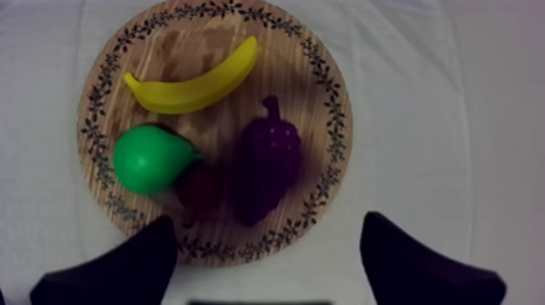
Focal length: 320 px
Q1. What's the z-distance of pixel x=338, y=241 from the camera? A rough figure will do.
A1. approx. 360 millimeters

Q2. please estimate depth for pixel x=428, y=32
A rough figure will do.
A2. approx. 395 millimeters

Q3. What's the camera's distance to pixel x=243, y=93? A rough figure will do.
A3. approx. 334 millimeters

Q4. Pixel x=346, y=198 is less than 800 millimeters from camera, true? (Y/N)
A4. Y

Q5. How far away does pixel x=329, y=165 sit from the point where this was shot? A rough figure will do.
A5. approx. 346 millimeters

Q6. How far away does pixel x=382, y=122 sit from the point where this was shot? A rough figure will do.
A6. approx. 374 millimeters

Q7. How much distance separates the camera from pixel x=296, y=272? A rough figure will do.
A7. approx. 347 millimeters

